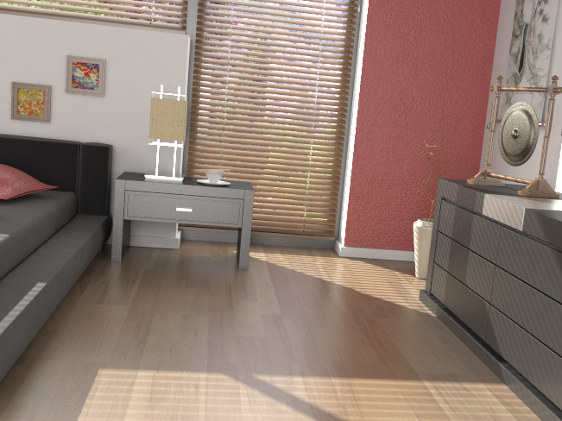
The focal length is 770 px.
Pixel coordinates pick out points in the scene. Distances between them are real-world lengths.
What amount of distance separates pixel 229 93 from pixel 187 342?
2209mm

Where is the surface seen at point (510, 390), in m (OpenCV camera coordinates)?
(0.78, 0.61, 2.52)

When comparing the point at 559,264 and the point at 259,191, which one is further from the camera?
the point at 259,191

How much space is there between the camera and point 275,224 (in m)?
4.78

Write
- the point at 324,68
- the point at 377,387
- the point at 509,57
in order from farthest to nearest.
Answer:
the point at 324,68 > the point at 509,57 > the point at 377,387

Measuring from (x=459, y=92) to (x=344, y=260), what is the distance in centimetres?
123

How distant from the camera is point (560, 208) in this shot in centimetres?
267

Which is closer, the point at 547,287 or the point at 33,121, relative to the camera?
the point at 547,287

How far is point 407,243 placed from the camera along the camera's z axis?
4.68 meters

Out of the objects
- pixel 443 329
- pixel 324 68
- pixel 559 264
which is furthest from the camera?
pixel 324 68

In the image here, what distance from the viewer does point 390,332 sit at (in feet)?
10.2

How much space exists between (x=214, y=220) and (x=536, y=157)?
169 centimetres

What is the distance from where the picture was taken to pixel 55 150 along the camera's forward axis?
4.15 meters

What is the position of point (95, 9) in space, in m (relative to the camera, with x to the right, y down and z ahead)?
(-1.06, -1.15, 4.53)

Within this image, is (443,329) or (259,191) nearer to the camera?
(443,329)

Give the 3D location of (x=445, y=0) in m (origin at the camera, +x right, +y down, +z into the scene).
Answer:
(0.97, -1.24, 4.50)

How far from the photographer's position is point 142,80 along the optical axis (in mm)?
4321

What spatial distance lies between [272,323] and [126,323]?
57 centimetres

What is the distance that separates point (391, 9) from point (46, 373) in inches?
119

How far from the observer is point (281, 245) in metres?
4.83

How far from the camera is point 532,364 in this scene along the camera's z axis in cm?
242

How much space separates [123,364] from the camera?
2501mm

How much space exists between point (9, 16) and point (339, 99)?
1.88m
